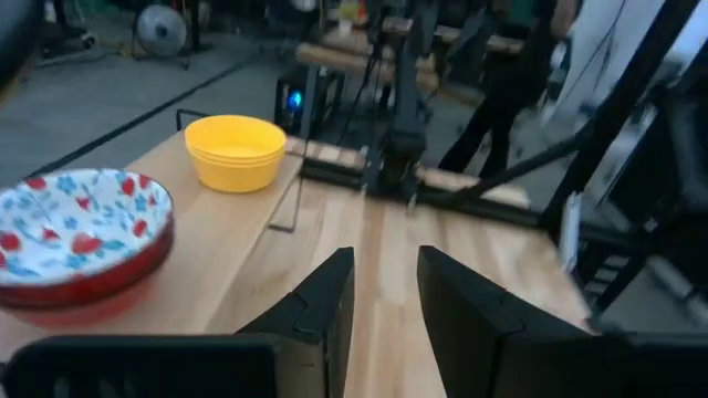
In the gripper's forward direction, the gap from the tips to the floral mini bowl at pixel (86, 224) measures 155 millimeters.
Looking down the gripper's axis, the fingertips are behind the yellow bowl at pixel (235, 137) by 399 millimeters.
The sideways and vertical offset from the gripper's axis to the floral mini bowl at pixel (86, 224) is 220 millimeters to the left and 55 millimeters down.
